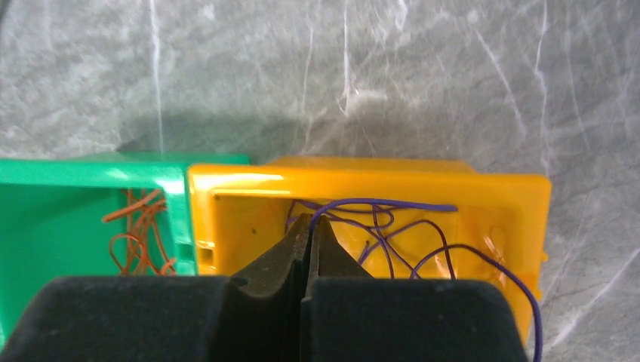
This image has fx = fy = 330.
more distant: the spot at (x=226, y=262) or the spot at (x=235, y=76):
spot at (x=235, y=76)
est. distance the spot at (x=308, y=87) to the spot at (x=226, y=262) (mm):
103
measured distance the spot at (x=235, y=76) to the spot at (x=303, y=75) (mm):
41
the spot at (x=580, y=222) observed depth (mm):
169
